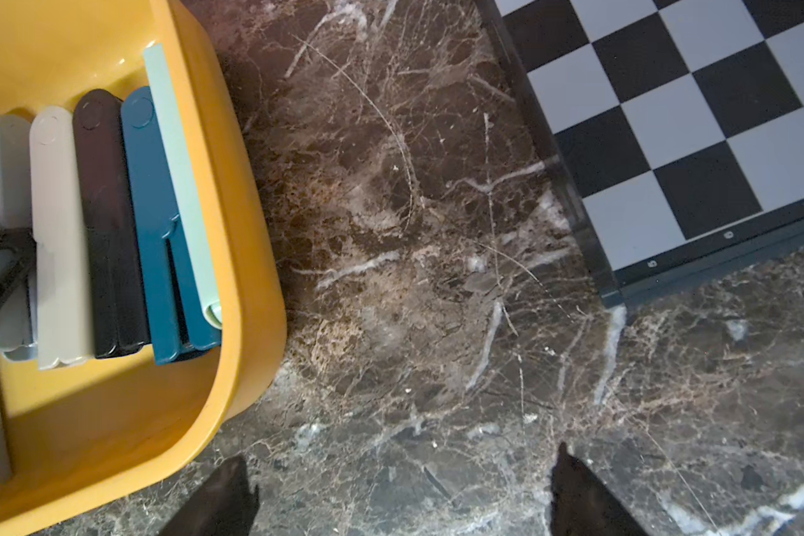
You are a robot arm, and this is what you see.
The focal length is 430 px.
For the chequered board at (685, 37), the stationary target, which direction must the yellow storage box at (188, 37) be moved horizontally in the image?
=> right
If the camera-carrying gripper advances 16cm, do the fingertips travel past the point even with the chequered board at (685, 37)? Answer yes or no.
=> yes
